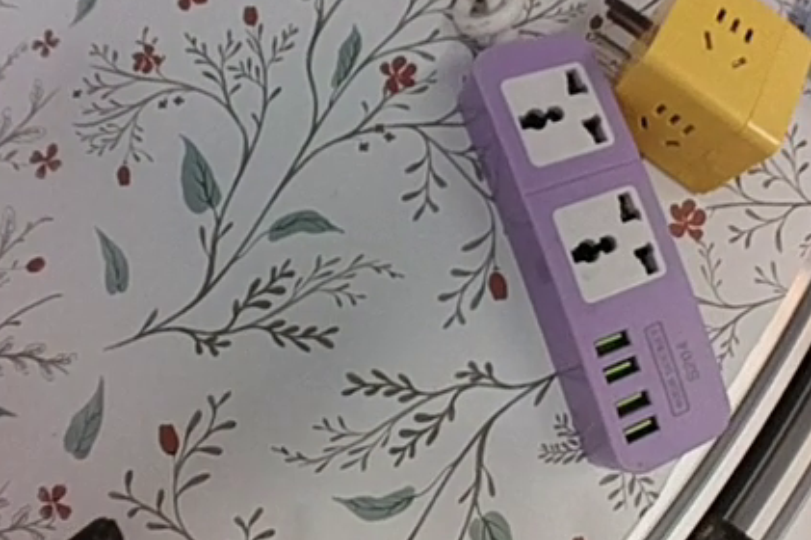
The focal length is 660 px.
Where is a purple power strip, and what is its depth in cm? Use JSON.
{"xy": [600, 265], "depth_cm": 21.6}
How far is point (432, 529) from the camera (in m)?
0.219
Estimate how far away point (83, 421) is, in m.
0.216
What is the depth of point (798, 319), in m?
0.255
